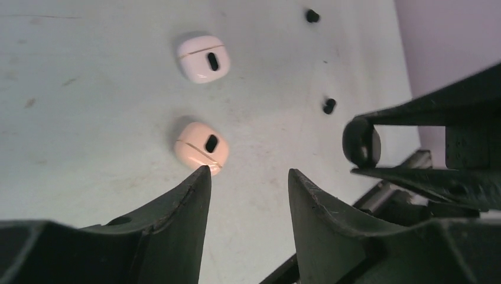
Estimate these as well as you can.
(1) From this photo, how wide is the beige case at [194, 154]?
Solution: about 0.052 m
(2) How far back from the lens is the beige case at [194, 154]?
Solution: about 0.238 m
